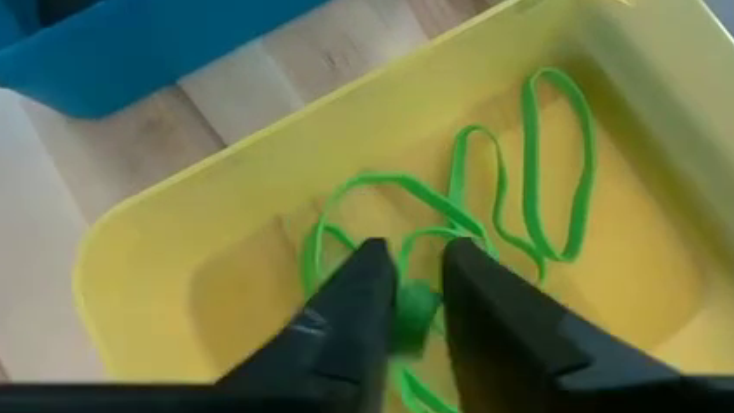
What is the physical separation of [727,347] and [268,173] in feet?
0.500

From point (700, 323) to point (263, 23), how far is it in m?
0.188

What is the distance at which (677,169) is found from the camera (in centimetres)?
19.7

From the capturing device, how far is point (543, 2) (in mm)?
165

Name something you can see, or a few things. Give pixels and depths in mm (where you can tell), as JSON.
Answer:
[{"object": "yellow basket", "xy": [687, 262], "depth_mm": 204}, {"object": "green rubber band", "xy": [414, 311]}]

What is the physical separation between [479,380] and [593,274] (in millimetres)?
137

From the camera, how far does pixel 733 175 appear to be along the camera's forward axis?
0.582 ft

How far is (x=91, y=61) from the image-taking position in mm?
165

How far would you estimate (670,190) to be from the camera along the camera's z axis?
0.204 meters

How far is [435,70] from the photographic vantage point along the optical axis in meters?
0.164

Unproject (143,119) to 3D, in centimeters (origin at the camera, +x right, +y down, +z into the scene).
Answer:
(-8.2, -3.2, 20.5)

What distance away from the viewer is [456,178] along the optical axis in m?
0.201

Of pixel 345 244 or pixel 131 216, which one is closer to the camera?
pixel 131 216

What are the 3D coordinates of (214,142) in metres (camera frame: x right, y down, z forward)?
(-0.055, -0.024, 0.206)

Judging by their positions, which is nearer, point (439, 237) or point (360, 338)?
point (360, 338)

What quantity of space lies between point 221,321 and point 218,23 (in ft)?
0.325

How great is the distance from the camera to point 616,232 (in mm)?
207

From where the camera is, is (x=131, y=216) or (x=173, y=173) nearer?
(x=131, y=216)
